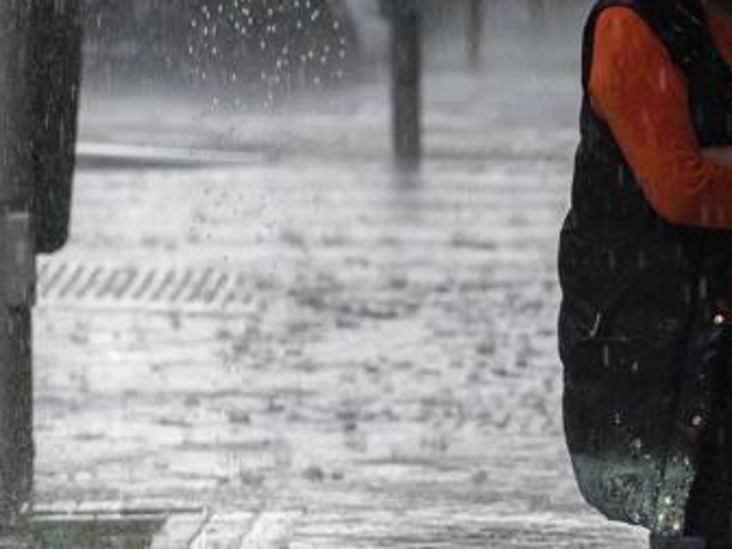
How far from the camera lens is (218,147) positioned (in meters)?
34.0

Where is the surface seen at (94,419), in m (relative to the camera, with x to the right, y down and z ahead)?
(-0.76, 0.40, 20.18)

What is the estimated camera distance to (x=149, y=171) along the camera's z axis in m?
32.6

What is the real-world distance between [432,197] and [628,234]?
19.4 metres

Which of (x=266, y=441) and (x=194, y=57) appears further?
(x=194, y=57)

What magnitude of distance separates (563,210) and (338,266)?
3.33m

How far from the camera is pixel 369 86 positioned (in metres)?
40.4

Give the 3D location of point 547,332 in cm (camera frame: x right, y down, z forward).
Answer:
(59, 19, 2340)

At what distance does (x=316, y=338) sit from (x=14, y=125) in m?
6.01

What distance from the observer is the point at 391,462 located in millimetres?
18701

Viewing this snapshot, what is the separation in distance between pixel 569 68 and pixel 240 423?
23885mm

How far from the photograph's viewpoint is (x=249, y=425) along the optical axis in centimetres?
1988

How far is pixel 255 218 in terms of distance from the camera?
2899 centimetres

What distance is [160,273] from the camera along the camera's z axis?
25946 mm

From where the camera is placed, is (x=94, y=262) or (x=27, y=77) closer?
(x=27, y=77)

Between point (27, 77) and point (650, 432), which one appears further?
point (27, 77)

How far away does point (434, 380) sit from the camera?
21.3m

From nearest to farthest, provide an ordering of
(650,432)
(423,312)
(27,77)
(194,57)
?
(650,432), (27,77), (423,312), (194,57)

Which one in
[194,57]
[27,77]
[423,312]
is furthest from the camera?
[194,57]

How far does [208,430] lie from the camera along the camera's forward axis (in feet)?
64.8

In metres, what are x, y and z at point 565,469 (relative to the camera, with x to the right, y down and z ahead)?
(0.51, 0.50, 18.49)

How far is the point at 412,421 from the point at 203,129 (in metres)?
15.8

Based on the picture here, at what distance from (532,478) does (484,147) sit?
16.5m
